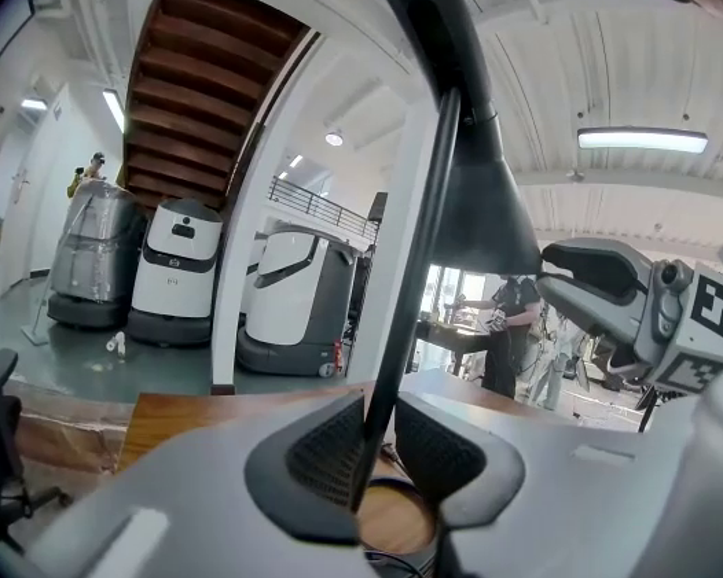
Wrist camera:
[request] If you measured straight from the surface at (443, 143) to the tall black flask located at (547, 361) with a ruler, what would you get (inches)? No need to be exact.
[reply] I can't answer that: there isn't a tall black flask in the photo.
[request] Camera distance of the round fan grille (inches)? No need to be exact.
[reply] I don't see any round fan grille in this image.
